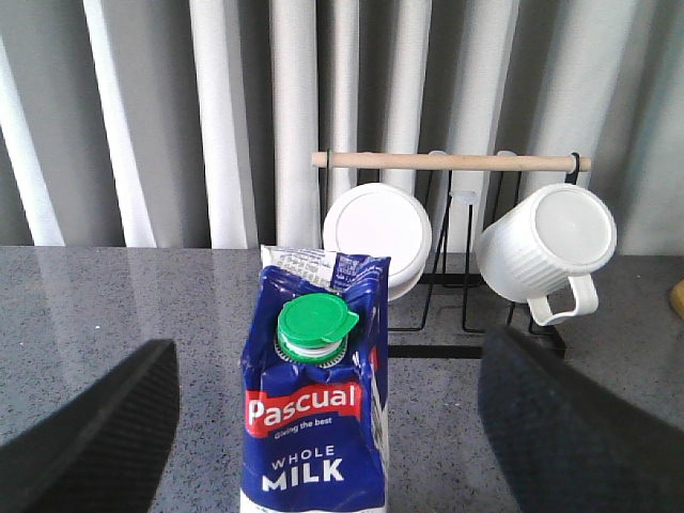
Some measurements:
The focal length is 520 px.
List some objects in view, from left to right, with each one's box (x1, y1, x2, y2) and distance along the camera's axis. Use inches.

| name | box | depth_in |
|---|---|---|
| white curtain | [0, 0, 684, 254] | 22.9 |
| blue milk carton | [240, 247, 389, 513] | 8.5 |
| black wire mug rack | [312, 151, 591, 359] | 20.0 |
| white mug | [323, 183, 432, 301] | 16.1 |
| white mug | [476, 184, 617, 326] | 16.1 |

